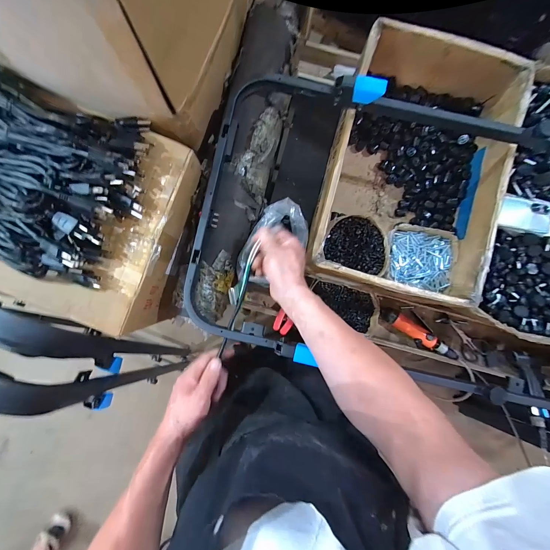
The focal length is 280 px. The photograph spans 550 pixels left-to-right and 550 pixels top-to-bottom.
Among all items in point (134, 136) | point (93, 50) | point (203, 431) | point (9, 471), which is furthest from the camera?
point (9, 471)

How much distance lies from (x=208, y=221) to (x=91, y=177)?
0.186 meters

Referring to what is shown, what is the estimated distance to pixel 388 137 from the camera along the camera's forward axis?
716mm

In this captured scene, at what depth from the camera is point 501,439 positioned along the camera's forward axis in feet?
4.190

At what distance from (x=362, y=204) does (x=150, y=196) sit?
1.729 ft

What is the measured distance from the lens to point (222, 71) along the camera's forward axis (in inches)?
21.11

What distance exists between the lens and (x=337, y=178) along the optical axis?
1.833 feet

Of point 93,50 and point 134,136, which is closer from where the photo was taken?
point 93,50

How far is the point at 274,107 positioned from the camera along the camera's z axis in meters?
0.546

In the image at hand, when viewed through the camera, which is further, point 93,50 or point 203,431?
point 203,431

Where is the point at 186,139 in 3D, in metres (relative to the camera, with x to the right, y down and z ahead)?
(-0.163, -0.250, 0.506)

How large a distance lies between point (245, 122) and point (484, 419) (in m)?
1.340

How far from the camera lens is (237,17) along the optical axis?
510 mm

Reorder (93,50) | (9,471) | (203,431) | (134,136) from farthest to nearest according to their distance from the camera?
(9,471)
(203,431)
(134,136)
(93,50)

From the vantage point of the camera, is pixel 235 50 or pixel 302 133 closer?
pixel 235 50

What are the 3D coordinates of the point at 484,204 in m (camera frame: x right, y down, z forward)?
(0.453, -0.153, 0.618)

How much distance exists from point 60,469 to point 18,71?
178.8 cm

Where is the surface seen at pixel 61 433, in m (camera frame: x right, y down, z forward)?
(-1.133, 0.838, 1.435)

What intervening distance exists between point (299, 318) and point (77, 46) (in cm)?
45.6

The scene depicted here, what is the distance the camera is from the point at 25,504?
137.8 centimetres

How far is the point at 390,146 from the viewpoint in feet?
2.372

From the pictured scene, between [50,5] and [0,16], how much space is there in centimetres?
10.4

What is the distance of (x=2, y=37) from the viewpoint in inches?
14.06
